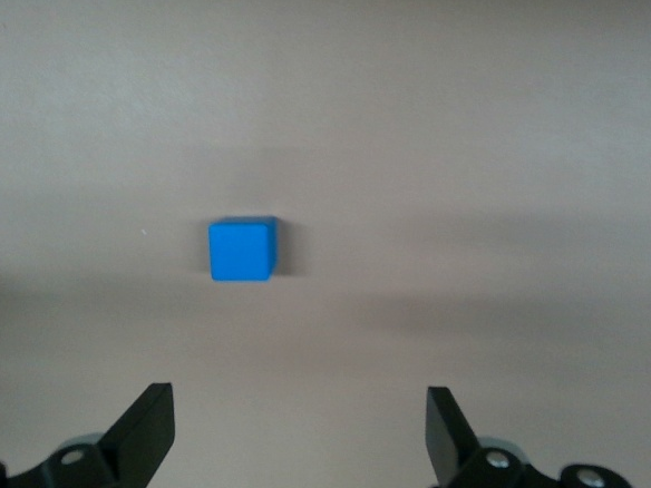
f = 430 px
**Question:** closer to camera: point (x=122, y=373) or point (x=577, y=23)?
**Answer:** point (x=577, y=23)

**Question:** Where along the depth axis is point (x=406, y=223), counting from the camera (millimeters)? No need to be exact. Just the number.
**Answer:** 402

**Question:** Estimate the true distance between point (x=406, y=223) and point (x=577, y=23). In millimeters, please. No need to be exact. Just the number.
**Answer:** 223

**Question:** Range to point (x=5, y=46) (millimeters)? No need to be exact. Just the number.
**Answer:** 381

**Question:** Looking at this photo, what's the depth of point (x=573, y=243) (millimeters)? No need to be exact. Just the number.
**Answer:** 399

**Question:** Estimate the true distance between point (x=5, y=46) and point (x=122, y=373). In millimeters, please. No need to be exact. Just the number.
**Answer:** 324

